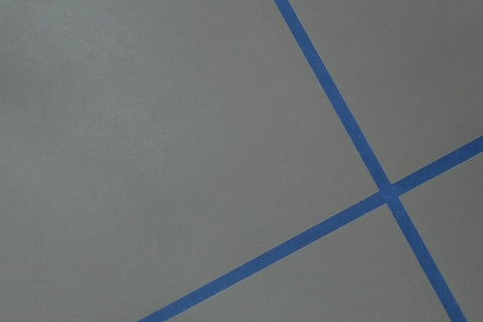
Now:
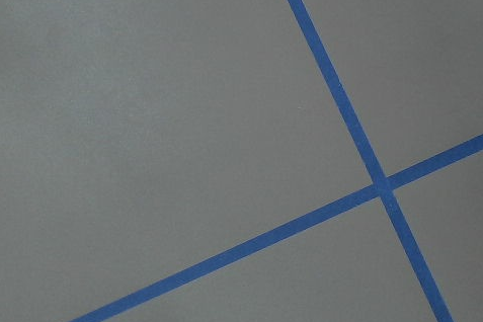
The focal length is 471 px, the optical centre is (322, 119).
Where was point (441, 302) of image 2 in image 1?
[454, 303]
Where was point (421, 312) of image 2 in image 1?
[435, 314]
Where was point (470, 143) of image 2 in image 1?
[471, 145]
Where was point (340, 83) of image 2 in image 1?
[341, 96]
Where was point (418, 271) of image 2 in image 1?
[429, 274]
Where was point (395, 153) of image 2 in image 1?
[398, 160]
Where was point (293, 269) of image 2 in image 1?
[308, 279]
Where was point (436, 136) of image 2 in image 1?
[438, 140]
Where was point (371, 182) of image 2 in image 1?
[377, 190]
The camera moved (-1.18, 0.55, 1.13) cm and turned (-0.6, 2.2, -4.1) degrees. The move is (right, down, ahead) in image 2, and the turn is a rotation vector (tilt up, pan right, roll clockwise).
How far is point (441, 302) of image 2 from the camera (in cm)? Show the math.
In image 1: (454, 303)
Lens distortion: small
With the camera's turn undone = (454, 303) rotated by (0.6, -2.2, 4.1) degrees = (421, 304)
Disparity in x = 421 - 441 = -20 px
Pixels from centre = 421 - 322 = 99 px
Depth = (focal length × move right - pixels from centre × move ahead) / disparity = (471 × (-1.18) - 99 × 1.13) / (-20) = (-555.78 - 111.87) / (-20) = -667.65 / (-20) = 33.4 cm
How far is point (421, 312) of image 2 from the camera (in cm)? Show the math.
In image 1: (435, 314)
Lens distortion: small
With the camera's turn undone = (435, 314) rotated by (0.6, -2.2, 4.1) degrees = (402, 314)
Disparity in x = 402 - 421 = -19 px
Pixels from centre = 402 - 322 = 80 px
Depth = (focal length × move right - pixels from centre × move ahead) / disparity = (471 × (-1.18) - 80 × 1.13) / (-19) = (-555.78 - 90.4) / (-19) = -646.18 / (-19) = 34.0 cm
